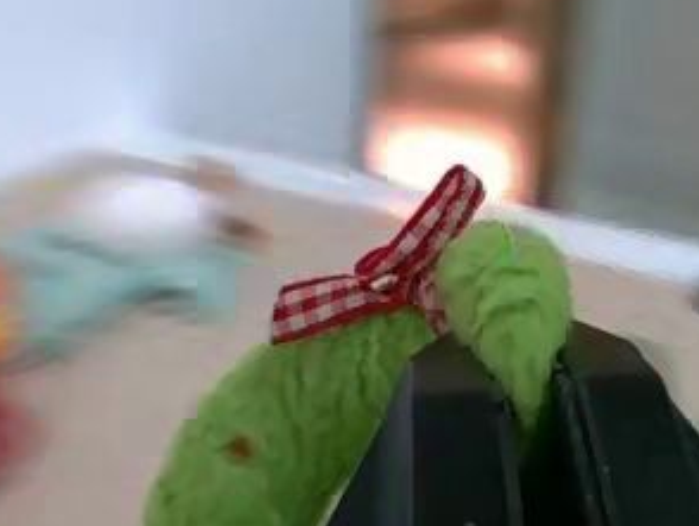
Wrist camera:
What's the z-distance of the green plush keychain @ x=291, y=436 from the camera? around 0.110 m
Who's farther from the camera here, the point at x=583, y=424 or the point at x=422, y=220? the point at x=422, y=220
the depth at the point at x=284, y=382? around 0.113 m
